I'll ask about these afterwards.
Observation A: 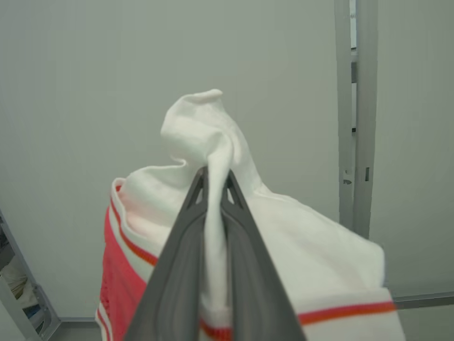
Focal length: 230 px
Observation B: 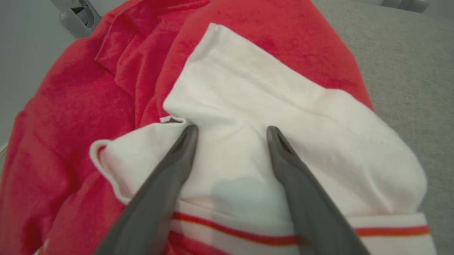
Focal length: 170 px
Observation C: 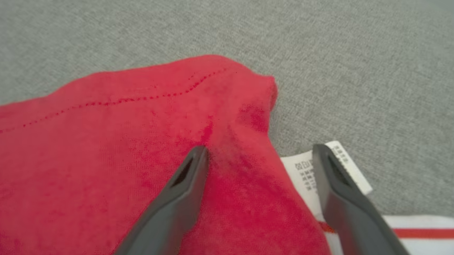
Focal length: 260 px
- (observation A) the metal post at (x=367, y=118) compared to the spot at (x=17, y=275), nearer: metal post at (x=367, y=118)
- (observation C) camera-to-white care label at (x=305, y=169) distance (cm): 10.5
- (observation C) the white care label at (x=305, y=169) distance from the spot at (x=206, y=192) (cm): 4.1
